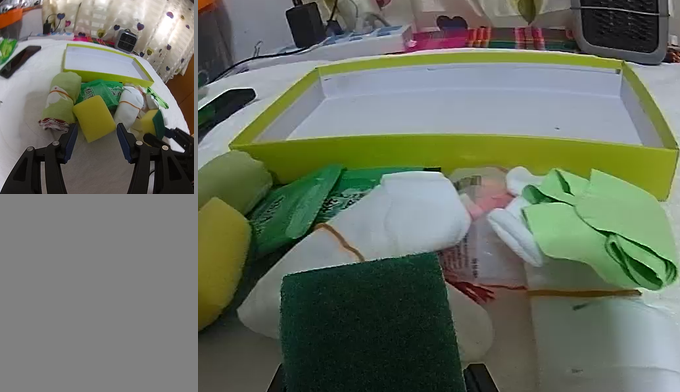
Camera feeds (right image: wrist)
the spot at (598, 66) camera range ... 308 mm
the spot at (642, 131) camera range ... 253 mm
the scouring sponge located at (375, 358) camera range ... 90 mm
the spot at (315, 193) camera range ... 204 mm
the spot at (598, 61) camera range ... 307 mm
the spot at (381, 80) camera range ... 358 mm
